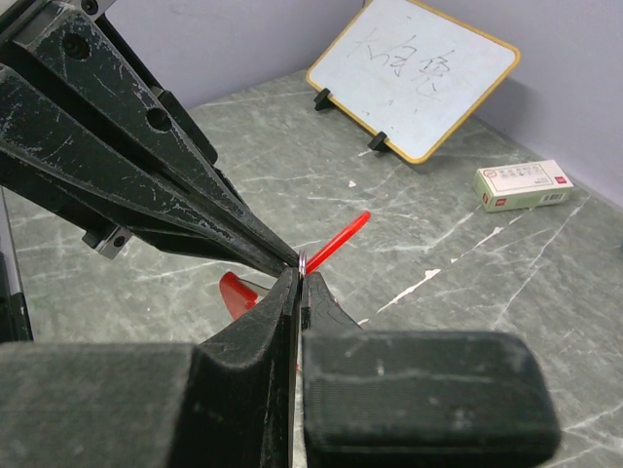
1. Is distance camera to the surface at (540, 29) smaller than 50 inches?
1) No 2) Yes
2) Yes
2. Are the camera and the surface at (326, 195) separated by more than 50 inches?
1) Yes 2) No
2) No
3. The surface at (525, 226) or the surface at (128, 54), farther from camera?
1) the surface at (525, 226) 2) the surface at (128, 54)
1) the surface at (525, 226)
